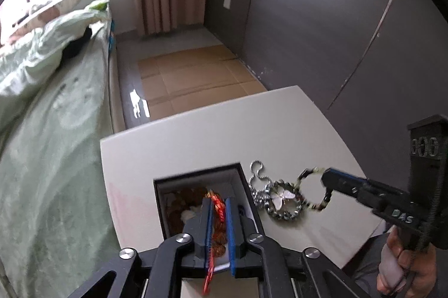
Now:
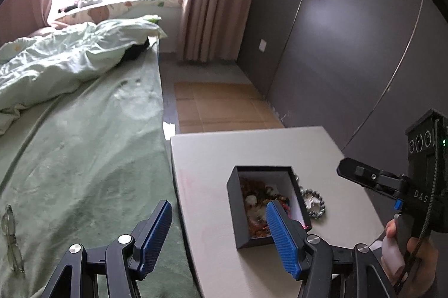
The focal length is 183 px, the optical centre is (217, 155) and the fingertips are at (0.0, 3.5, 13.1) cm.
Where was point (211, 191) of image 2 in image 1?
[146, 203]
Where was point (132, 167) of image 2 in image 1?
[67, 190]
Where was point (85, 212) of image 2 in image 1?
[42, 246]
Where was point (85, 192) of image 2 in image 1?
[36, 225]
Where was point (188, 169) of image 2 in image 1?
[118, 181]
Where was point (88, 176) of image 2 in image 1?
[37, 207]
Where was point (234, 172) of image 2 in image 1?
[155, 187]
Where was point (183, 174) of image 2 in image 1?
[113, 189]
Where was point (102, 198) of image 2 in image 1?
[50, 229]
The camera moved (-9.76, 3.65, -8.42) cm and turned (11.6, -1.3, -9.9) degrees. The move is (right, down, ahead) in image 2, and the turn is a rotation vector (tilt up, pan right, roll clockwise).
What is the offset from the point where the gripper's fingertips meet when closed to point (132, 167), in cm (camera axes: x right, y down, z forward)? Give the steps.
Match in image 1: (67, 190)
Lens distortion: too large to triangulate
Depth by eye ≈ 29.7 cm
Right of the camera ≈ -15.1 cm
Down from the camera ≈ 2.1 cm
From the fingertips = (right, down, depth) - fingertips = (-15.1, 2.1, 29.7) - (0.0, 3.5, 13.1) = (-15.1, -1.4, 16.6) cm
Between the fingers? no
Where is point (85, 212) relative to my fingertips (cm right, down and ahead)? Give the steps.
Match in image 1: (42, 246)
Lens distortion: too large to triangulate
Depth by eye ≈ 22.5 cm
Right of the camera ≈ -21.1 cm
Down from the camera ≈ 9.2 cm
From the fingertips = (right, down, depth) - fingertips = (-21.1, 9.2, 22.5) - (0.0, 3.5, 13.1) = (-21.1, 5.7, 9.4) cm
Between the fingers? no
